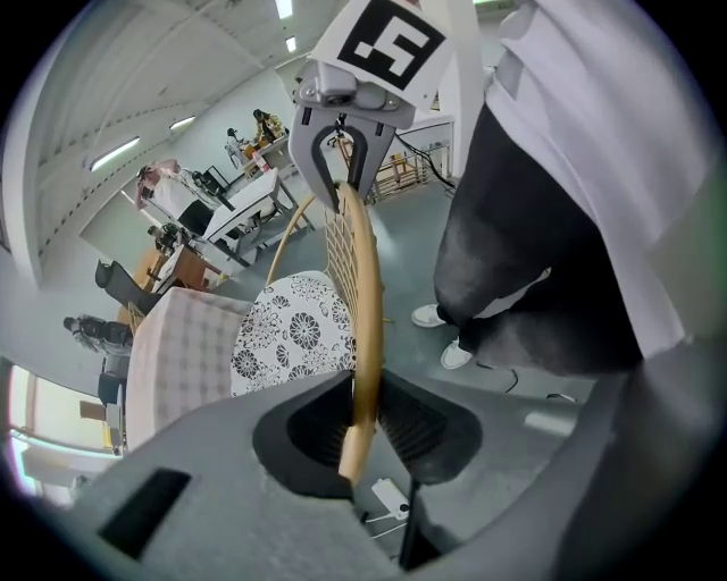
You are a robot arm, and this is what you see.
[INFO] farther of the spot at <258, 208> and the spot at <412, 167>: The spot at <412, 167>.
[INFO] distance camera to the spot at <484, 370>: 61.1 cm.
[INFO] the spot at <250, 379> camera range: 38.7 cm.
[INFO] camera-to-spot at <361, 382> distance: 9.1 cm.
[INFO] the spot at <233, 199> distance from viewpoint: 115.4 cm.
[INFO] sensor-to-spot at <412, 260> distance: 98.0 cm.
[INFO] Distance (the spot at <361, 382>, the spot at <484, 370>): 79.7 cm.
